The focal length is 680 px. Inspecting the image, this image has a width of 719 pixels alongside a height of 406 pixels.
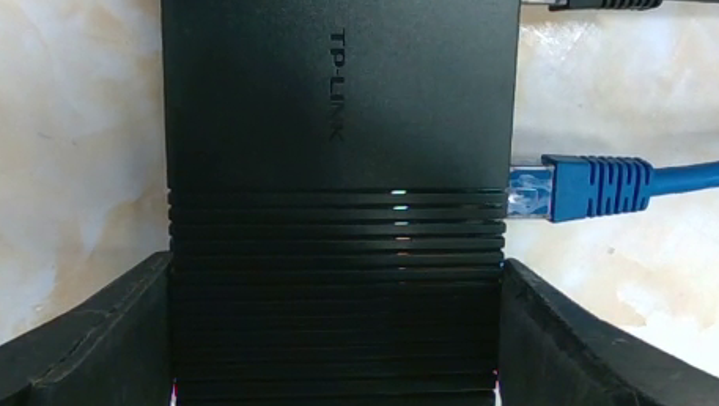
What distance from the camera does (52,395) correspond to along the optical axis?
8.0 cm

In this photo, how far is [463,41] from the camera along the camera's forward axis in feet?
0.419

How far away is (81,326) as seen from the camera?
101 millimetres

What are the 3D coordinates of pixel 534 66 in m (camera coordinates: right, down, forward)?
(0.040, -0.031, 0.157)

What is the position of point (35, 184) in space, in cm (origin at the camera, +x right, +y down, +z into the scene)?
(-7.3, -0.4, 14.9)

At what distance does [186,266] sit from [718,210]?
128 mm

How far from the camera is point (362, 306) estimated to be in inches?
5.36

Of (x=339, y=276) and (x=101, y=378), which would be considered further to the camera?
(x=339, y=276)

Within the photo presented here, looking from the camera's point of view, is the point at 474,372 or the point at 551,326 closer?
the point at 551,326

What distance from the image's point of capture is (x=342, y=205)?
5.18 inches

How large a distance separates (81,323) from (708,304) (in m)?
0.149

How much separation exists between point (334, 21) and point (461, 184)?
0.040 metres

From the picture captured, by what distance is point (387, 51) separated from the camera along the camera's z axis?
0.414ft

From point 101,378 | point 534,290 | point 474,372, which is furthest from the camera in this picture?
point 474,372

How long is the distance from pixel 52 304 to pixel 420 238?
0.087 meters

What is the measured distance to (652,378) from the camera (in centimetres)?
8.4

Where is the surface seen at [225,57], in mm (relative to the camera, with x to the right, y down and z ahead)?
(-25, -27, 123)

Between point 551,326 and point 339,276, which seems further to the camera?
point 339,276

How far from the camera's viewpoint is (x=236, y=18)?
122 millimetres

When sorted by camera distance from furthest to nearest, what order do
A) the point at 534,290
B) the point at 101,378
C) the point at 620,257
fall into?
the point at 620,257 → the point at 534,290 → the point at 101,378

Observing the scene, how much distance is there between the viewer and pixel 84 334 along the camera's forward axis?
0.098 m

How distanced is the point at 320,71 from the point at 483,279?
0.172 ft

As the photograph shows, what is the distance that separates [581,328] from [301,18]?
2.80 inches
